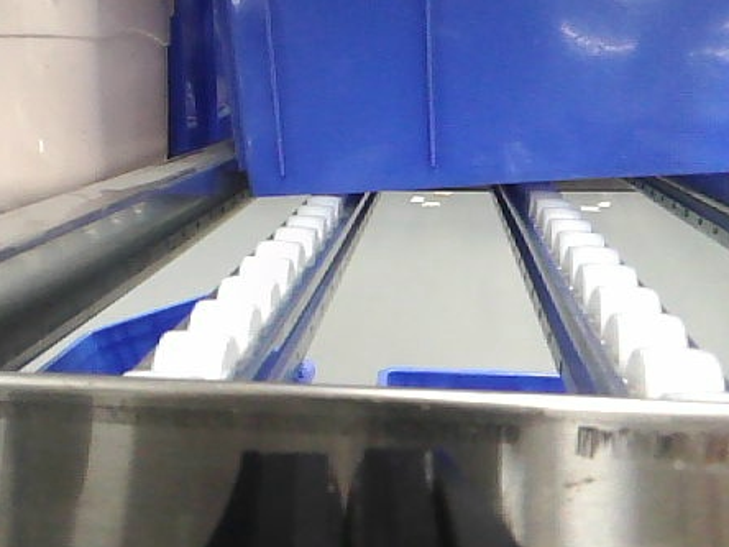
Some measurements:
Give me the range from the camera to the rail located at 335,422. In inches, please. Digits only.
6.5

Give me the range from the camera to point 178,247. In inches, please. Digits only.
18.7

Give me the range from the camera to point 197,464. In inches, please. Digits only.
6.7

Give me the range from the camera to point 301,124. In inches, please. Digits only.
21.2

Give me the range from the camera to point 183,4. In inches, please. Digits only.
25.0

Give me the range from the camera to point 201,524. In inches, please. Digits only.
6.7

